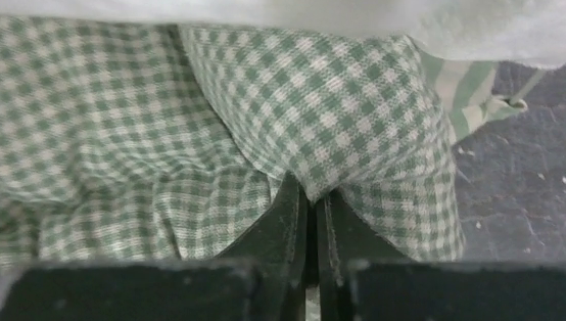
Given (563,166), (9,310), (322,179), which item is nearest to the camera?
(9,310)

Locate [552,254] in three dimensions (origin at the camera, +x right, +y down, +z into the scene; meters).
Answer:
(0.151, 0.053, 0.238)

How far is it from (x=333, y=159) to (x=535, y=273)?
0.295 feet

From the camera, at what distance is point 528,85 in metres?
0.239

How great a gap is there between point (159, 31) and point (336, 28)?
3.16 inches

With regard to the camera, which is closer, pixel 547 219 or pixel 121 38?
pixel 121 38

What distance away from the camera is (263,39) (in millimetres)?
137

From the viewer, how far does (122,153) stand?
0.603 feet

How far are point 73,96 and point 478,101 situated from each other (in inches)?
7.82

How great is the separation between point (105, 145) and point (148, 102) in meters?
0.025

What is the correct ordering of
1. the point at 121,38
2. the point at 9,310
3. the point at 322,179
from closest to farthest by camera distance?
the point at 9,310 < the point at 322,179 < the point at 121,38

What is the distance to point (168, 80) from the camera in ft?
0.585

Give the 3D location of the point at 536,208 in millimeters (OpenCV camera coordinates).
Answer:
(143, 27, 239)

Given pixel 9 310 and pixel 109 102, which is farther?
pixel 109 102

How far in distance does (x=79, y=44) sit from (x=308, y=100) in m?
0.105

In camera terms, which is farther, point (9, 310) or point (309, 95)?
point (309, 95)

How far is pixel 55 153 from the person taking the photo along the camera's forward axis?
18.3 cm

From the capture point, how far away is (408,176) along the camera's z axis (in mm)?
132

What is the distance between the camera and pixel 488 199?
242 mm

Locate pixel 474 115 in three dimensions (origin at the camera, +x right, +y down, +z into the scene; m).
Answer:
(0.106, -0.025, 0.235)

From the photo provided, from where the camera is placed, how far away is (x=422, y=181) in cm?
13.4

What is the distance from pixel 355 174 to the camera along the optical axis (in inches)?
4.92
